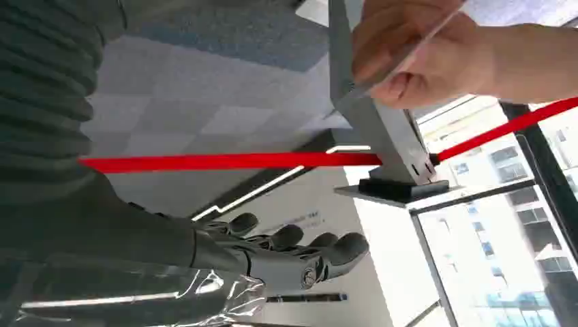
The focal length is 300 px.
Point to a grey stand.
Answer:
(382, 130)

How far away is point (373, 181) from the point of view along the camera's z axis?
41.79 inches

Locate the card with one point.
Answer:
(409, 51)
